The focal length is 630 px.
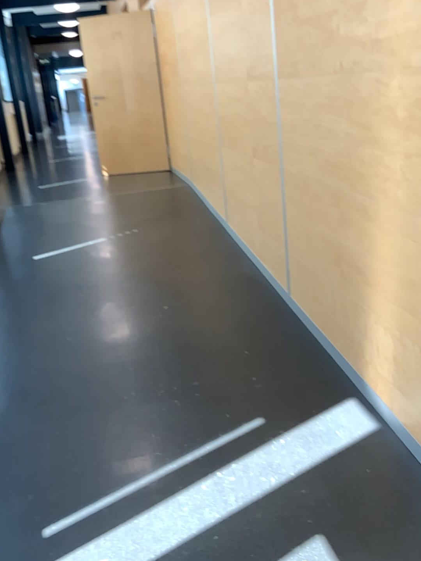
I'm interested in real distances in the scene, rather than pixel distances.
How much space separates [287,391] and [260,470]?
573mm

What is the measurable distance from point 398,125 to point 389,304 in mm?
706

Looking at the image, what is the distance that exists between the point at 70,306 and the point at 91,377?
37.7 inches

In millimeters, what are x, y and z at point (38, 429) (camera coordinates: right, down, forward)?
(-784, 681, 2854)

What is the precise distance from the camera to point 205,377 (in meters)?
3.17

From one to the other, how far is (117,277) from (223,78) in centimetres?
163

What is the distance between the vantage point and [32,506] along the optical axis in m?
2.40

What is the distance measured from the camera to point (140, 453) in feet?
8.70

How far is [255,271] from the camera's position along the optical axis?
448cm

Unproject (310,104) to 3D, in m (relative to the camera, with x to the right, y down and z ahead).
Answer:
(0.48, -0.84, 3.02)

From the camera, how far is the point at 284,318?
12.3 ft

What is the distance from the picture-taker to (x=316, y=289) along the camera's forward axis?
131 inches

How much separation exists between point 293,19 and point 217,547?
7.87ft

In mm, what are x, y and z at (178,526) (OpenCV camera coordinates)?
(-112, 876, 2250)

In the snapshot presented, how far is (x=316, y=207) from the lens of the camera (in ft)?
10.3

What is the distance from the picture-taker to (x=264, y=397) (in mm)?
2974

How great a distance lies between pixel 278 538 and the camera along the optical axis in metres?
2.16

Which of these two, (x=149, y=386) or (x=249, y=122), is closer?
(x=149, y=386)

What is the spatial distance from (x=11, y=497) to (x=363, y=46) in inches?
86.8
